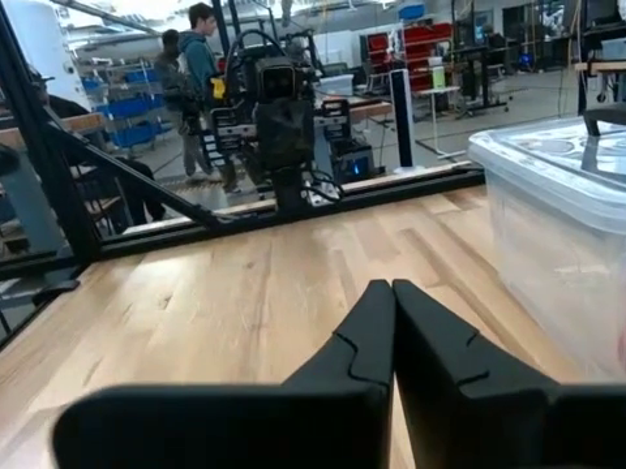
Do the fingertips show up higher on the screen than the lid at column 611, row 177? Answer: no
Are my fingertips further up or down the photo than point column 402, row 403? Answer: up
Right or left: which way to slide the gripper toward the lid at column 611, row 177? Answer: right
